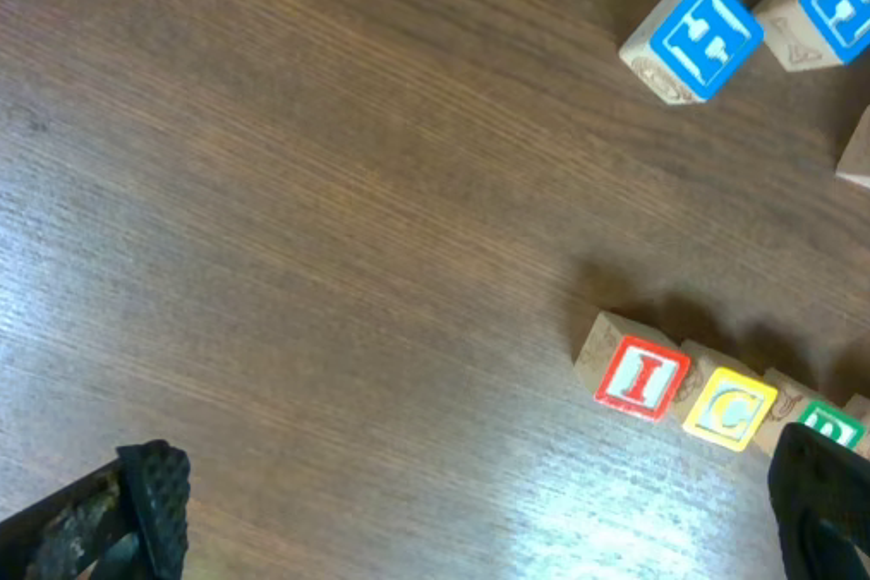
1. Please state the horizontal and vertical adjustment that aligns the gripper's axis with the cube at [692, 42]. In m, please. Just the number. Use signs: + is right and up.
[0.078, 0.060]
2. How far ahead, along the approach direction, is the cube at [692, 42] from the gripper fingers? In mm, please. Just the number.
130
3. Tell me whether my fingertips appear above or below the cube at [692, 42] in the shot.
below
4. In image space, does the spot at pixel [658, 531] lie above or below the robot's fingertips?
below
